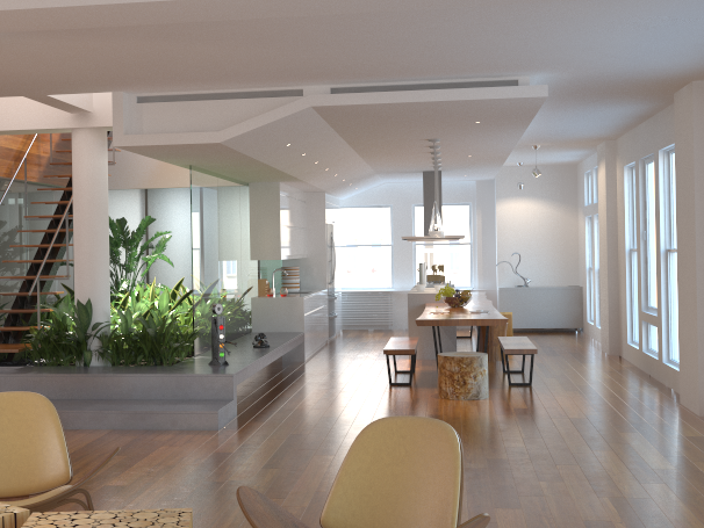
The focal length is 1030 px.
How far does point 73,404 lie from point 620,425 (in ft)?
14.4

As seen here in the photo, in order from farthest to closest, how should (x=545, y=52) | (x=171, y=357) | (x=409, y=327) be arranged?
1. (x=409, y=327)
2. (x=171, y=357)
3. (x=545, y=52)

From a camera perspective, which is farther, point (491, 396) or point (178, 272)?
point (178, 272)

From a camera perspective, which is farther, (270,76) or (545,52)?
(270,76)

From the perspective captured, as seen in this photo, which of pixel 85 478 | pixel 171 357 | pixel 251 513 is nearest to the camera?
pixel 251 513

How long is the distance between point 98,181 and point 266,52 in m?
3.28

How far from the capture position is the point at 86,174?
937 centimetres

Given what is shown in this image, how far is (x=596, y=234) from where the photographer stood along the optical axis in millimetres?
15230

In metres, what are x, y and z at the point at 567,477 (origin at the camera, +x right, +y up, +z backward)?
(1.29, -1.29, -6.33)

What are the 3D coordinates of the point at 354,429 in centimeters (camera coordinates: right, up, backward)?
(2, -129, -802)

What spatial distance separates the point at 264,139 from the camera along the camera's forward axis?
28.7ft

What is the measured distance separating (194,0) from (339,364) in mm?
8006

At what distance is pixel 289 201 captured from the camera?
13754mm

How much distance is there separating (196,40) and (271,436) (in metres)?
3.09

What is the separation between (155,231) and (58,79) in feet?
20.9

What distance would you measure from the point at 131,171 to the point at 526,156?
569 cm

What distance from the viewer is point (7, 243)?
11430 millimetres

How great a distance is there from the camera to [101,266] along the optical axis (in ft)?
30.9

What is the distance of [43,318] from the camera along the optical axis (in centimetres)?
1078

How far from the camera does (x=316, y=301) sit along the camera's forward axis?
1416 cm

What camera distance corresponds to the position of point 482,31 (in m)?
6.29

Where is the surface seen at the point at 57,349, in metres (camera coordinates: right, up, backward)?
(-2.74, -0.80, -9.44)

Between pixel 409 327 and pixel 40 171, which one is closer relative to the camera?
pixel 40 171
